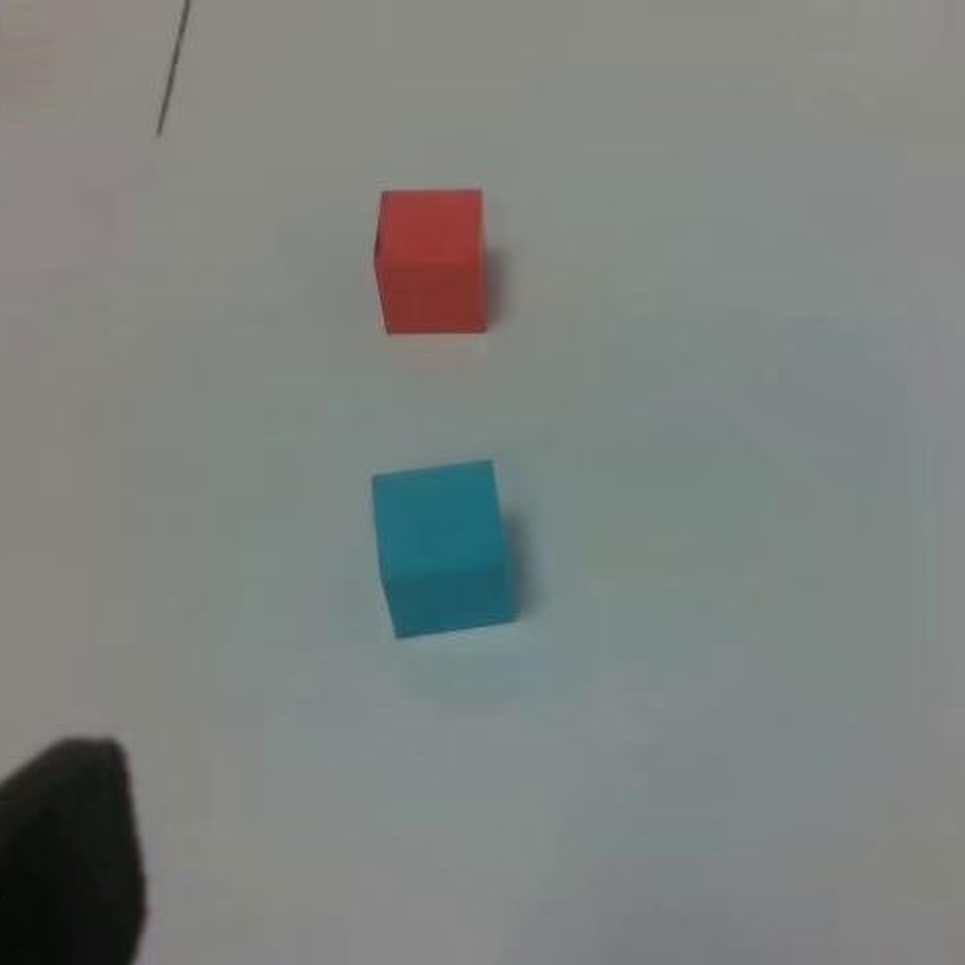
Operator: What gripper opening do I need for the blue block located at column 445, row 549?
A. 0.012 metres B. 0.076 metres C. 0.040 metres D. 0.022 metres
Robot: C
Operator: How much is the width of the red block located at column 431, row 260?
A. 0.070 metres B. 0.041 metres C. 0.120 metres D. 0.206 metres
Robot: B
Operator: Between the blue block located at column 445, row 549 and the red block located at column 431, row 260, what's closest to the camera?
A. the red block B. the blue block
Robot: B
